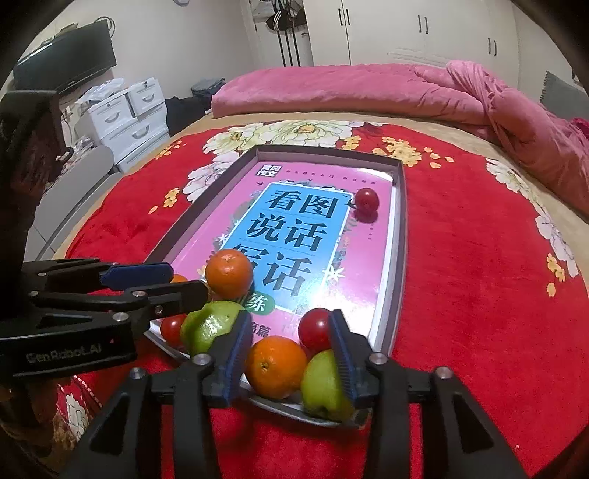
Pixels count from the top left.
In this photo, of the point at (259,260) and the orange near (275,367), the more distant one is the point at (259,260).
Looking through the camera, the point at (256,394) is about 0.121 meters away.
The point at (100,206) appears at a camera distance of 0.363 meters.
